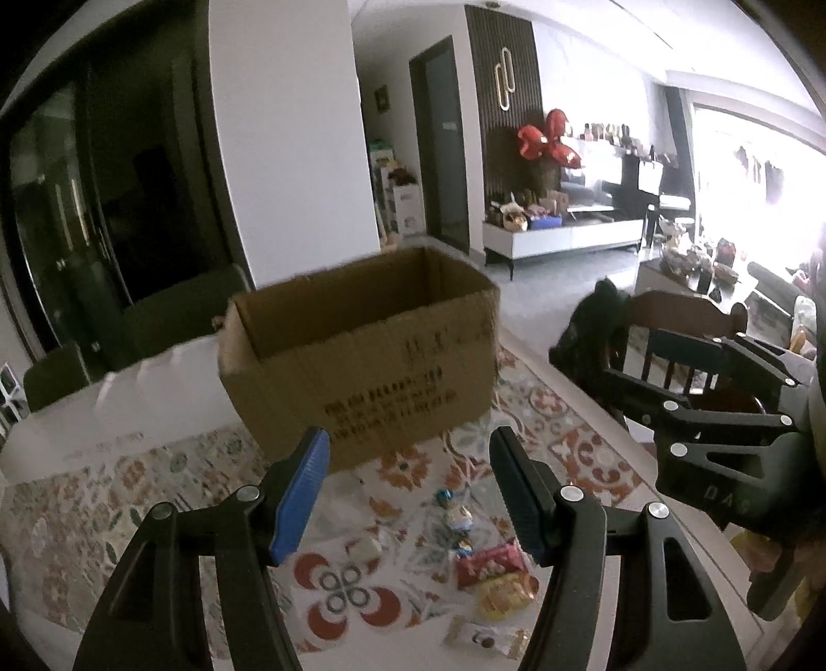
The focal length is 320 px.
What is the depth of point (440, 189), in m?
3.010
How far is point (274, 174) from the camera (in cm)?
105.0
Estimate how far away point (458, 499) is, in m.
0.261
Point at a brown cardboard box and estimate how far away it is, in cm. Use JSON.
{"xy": [377, 350], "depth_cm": 23.1}
